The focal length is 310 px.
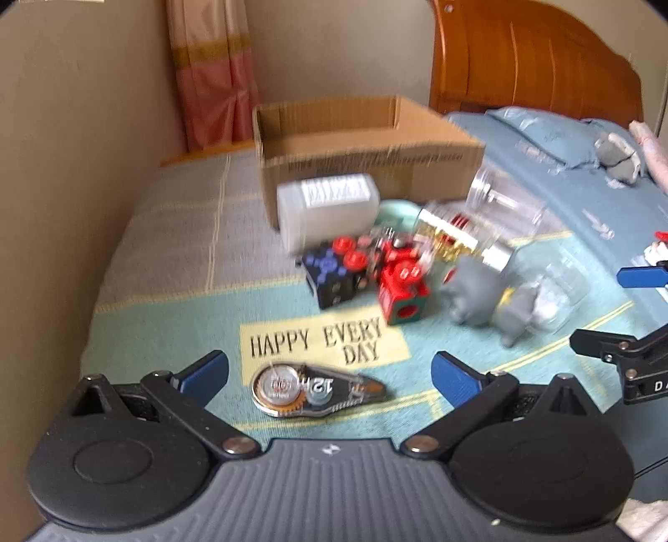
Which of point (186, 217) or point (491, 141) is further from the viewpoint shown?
point (491, 141)

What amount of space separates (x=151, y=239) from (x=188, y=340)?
0.153 metres

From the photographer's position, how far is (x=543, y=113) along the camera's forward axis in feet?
2.986

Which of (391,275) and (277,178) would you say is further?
(277,178)

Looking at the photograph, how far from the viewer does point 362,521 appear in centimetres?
3.7

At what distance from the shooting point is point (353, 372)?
7.91 inches

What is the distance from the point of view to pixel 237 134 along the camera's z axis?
81.8cm

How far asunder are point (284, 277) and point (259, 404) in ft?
0.387

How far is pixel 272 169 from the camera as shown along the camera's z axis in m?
0.261

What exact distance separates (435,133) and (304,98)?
88.3 centimetres

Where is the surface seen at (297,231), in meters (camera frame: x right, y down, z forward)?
(-0.028, -0.042, 0.259)

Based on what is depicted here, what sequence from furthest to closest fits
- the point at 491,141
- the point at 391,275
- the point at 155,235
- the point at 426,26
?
the point at 426,26 > the point at 491,141 > the point at 155,235 > the point at 391,275

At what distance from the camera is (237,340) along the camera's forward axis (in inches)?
8.90

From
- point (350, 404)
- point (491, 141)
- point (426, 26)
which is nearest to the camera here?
point (350, 404)

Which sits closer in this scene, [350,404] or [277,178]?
[350,404]

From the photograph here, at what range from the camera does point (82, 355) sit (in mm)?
207

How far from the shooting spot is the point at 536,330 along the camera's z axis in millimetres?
222

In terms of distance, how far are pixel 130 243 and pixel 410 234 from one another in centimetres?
30.8

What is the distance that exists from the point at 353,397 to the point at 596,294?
0.943ft

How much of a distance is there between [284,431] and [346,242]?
0.501 feet

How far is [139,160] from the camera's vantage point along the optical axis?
528mm

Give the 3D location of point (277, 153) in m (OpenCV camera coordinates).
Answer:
(-0.076, -0.184, 0.419)

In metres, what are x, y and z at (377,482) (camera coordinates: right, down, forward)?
(0.008, 0.036, 0.047)
